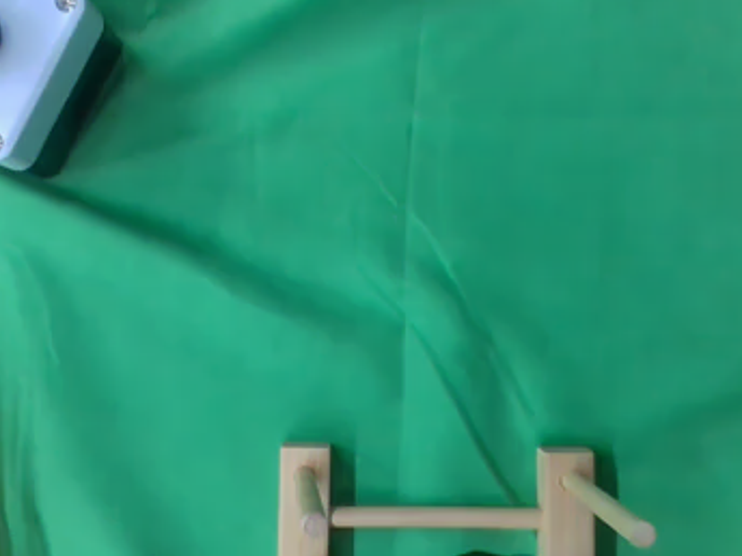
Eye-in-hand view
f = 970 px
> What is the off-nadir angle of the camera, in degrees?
3°
